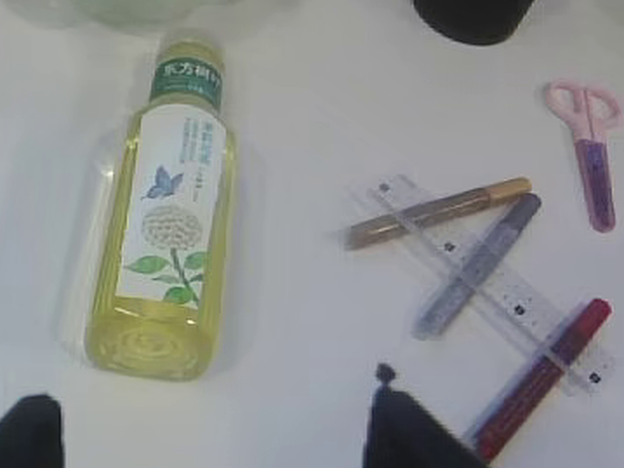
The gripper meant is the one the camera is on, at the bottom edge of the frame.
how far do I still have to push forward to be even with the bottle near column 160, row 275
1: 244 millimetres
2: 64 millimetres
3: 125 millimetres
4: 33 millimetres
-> 1: 244 millimetres
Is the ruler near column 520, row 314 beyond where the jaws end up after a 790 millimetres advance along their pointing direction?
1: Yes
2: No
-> 2: No
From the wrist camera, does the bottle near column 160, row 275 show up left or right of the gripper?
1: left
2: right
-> 1: left
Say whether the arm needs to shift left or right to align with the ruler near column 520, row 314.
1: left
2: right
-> 2: right
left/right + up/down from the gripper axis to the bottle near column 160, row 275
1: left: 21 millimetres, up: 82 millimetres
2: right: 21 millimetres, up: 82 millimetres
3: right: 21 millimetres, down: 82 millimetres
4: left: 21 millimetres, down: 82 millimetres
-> 4: left: 21 millimetres, down: 82 millimetres
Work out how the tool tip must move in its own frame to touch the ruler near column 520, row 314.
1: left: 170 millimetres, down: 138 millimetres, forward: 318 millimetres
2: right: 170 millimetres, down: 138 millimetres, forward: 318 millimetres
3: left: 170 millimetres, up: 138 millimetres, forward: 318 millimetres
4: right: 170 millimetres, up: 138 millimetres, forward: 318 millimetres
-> 2: right: 170 millimetres, down: 138 millimetres, forward: 318 millimetres
